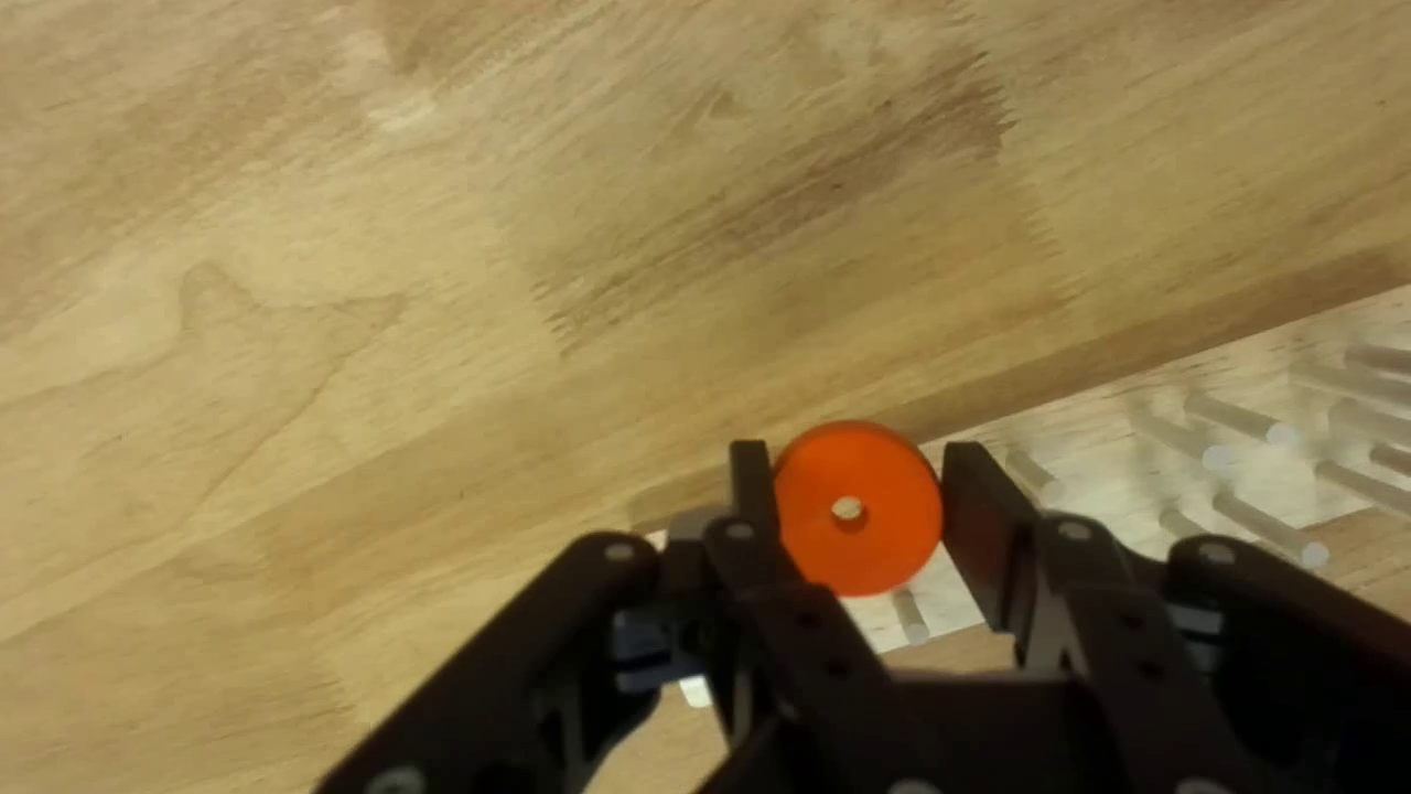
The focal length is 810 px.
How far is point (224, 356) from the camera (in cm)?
23.4
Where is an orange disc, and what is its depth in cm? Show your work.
Pixel: (881, 474)
Edges: (850, 421), (869, 595)
Apparent size = √((869 − 850)² + (595 − 421)²) = 175 px
Actual size ≈ 3.6 cm
Depth = focal length × actual size / apparent size = 810 × 3.6 / 175 = 16.7 cm
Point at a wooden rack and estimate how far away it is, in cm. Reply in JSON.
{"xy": [1103, 441], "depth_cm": 22.1}
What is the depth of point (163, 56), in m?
0.220
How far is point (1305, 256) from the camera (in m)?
0.214
